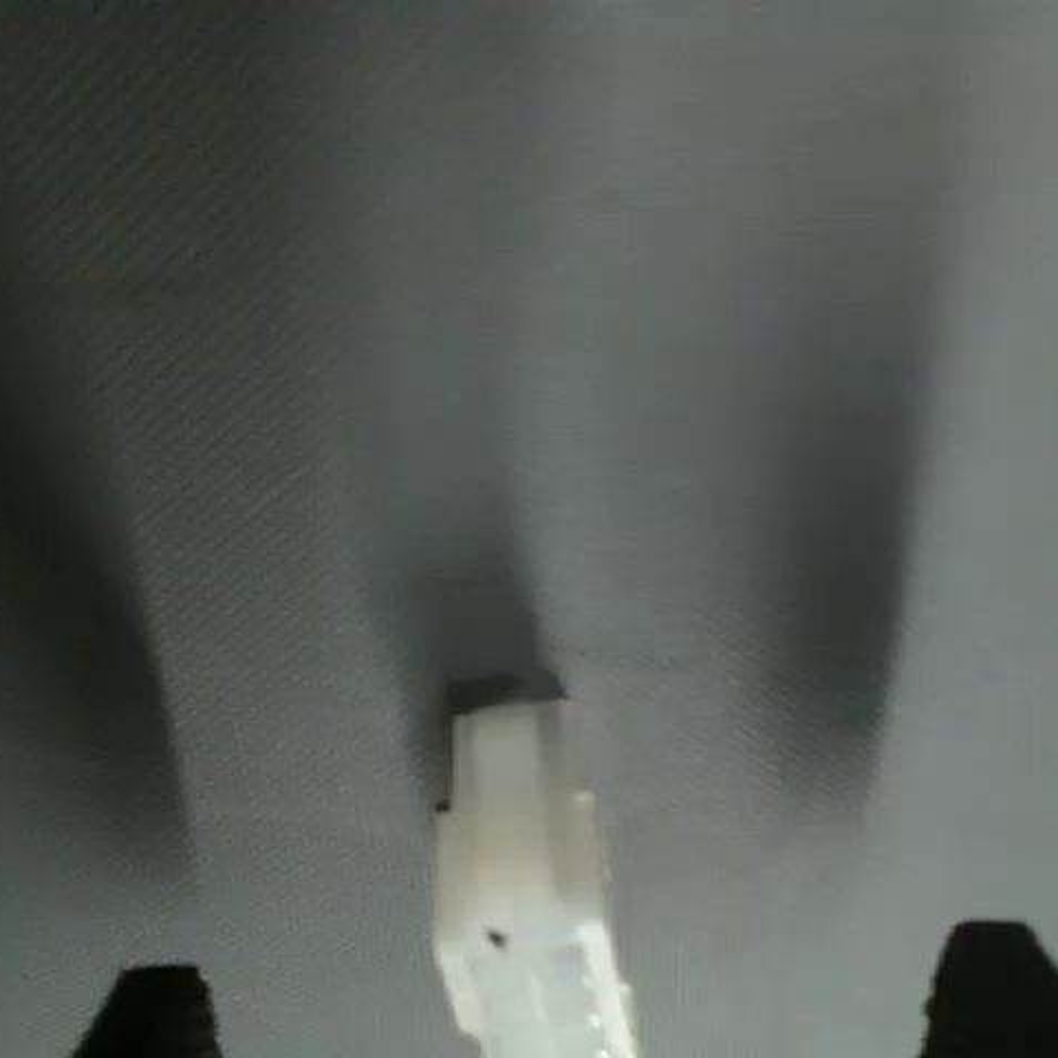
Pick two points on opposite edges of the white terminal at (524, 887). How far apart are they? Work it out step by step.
Real size ≈ 1.2 cm
Edges: (433, 905), (604, 872)
Size in pixels = √((604 − 433)² + (905 − 872)²) = 174 px
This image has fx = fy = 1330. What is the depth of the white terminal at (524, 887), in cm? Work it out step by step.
Depth = focal length × real size / size in pixels = 1330 × 1.2 / 174 = 9.2 cm
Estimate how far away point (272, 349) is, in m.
0.095
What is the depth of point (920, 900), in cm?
12.8
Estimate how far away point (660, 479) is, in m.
0.102
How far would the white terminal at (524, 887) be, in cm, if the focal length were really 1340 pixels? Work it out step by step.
Depth = focal length × real size / size in pixels = 1340 × 1.2 / 174 = 9.2 cm
